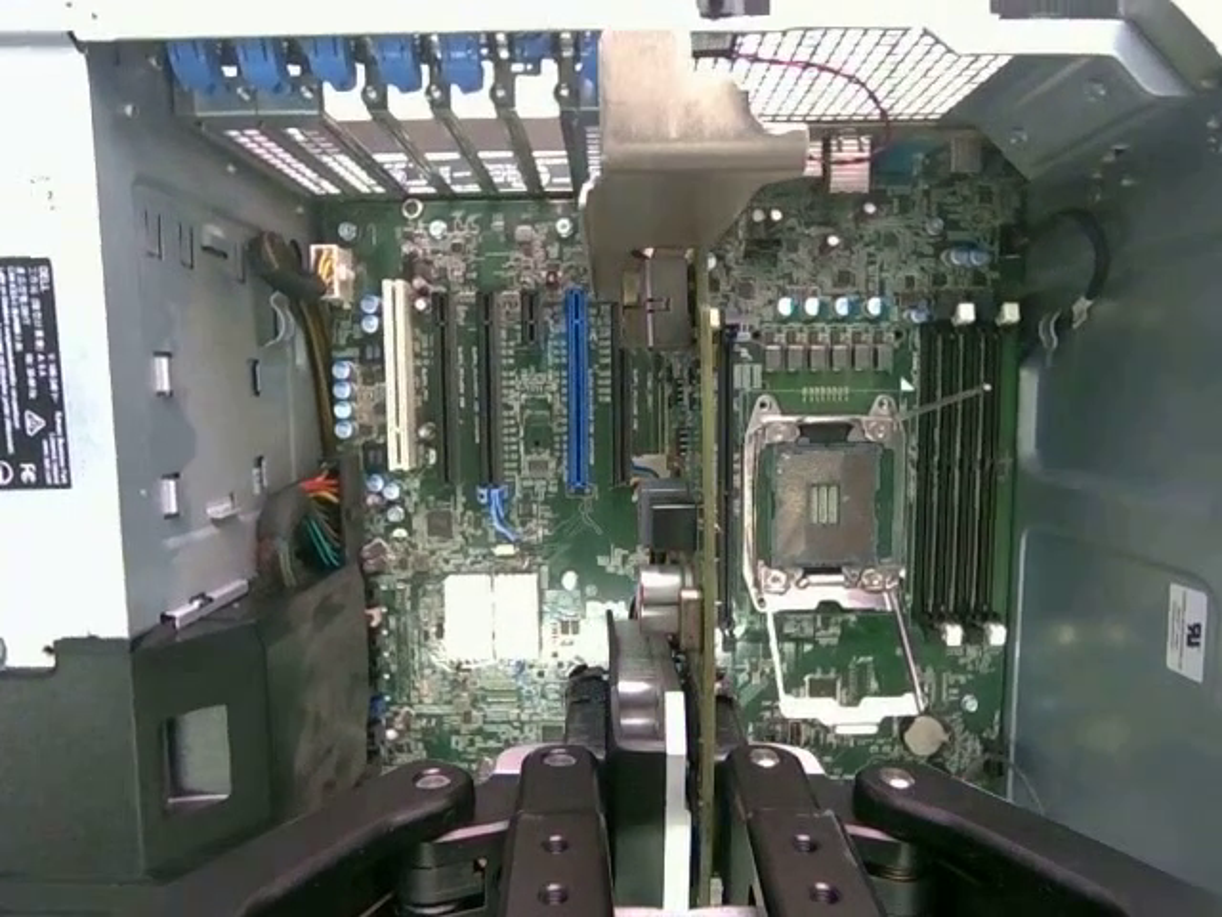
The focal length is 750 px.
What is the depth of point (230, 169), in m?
0.272
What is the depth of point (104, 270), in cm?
20.7
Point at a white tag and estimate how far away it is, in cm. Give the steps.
Position in the image: (1184, 631)
Endpoints: (1183, 676), (1189, 584)
Span in the image = √((1189 − 1183)² + (676 − 584)²) = 92 px
Actual span ≈ 3.1 cm
Depth = focal length × actual span ÷ span in the image = 750 × 3.1 ÷ 92 = 25.3 cm
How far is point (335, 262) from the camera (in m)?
0.325
